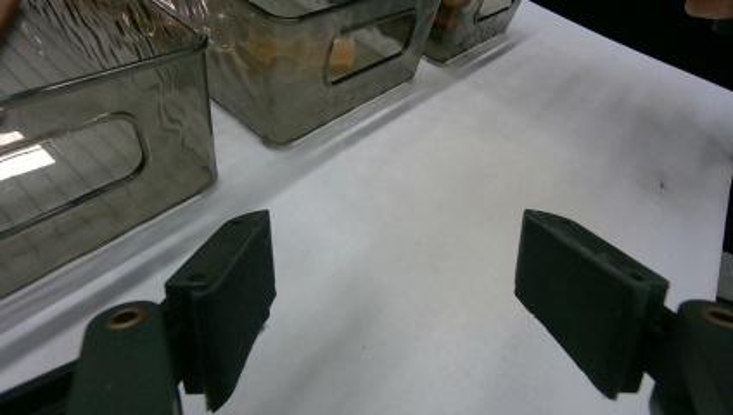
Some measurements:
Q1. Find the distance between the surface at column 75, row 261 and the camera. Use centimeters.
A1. 15 cm

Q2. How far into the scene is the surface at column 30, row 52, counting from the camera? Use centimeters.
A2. 22 cm

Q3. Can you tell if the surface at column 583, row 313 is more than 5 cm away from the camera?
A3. yep

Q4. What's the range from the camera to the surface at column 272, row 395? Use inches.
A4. 5 in

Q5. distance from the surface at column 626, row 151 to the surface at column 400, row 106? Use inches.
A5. 8 in

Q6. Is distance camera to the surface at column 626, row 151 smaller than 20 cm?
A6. nope

